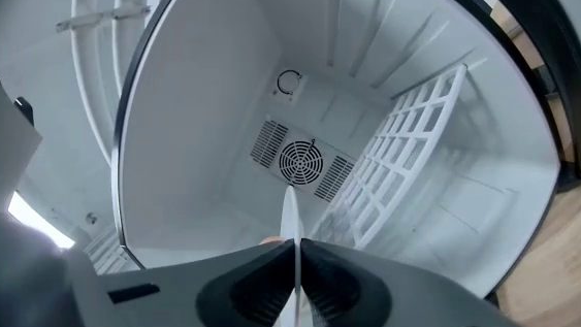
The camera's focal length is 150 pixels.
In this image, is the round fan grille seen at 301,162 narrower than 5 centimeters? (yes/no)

No

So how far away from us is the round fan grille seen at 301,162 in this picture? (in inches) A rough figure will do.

Looking through the camera, the round fan grille seen at 301,162 is about 11 inches away.

